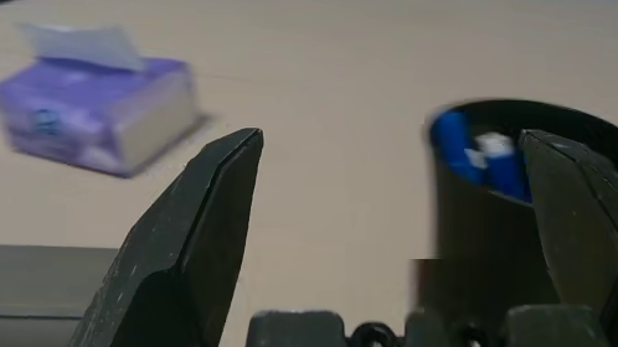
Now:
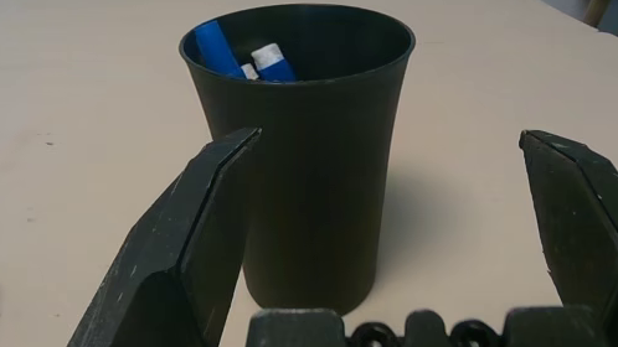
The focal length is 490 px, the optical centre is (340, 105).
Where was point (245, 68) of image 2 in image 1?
[468, 153]
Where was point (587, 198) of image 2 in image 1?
on the gripper
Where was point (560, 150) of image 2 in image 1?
on the gripper
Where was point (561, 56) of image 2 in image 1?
out of view
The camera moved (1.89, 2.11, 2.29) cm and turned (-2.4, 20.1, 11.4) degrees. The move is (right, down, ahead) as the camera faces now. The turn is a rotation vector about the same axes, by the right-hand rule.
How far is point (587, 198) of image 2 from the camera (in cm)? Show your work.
Match in image 1: it moves with the camera, so can't triangulate
Depth by eye ≈ 9.0 cm
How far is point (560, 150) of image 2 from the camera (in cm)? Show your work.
Match in image 1: it moves with the camera, so can't triangulate
Depth by eye ≈ 10.3 cm
